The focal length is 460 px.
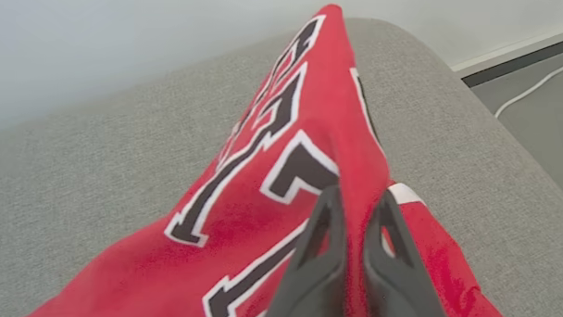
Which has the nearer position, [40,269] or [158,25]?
[40,269]

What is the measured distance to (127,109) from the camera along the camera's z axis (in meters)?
0.409

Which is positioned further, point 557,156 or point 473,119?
point 557,156

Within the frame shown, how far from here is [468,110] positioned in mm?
360

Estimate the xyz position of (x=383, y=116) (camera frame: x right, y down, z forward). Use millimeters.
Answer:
(82, -34, 361)

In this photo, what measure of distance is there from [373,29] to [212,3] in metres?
0.198

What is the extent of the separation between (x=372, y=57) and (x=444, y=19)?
1.071 ft

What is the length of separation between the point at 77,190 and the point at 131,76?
0.826 ft

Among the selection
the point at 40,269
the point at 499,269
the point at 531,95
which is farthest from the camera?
the point at 531,95

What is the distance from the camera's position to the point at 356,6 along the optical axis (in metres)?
0.599

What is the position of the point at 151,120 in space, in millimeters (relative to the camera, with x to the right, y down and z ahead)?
(-104, -30, 394)

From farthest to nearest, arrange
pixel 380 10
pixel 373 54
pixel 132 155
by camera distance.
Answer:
pixel 380 10
pixel 373 54
pixel 132 155

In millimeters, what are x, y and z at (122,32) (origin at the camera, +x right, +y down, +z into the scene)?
(-171, -137, 531)

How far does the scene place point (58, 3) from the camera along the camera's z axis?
48.7cm

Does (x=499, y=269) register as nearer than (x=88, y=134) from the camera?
Yes

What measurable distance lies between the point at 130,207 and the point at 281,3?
33.4 cm

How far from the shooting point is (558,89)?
729 millimetres

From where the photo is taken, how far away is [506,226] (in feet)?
0.945

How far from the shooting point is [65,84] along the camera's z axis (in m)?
0.559

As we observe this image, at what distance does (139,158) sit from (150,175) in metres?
0.022

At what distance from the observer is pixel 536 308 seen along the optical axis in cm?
25.0

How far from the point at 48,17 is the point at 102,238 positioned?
0.923ft

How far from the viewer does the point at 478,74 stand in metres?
0.765
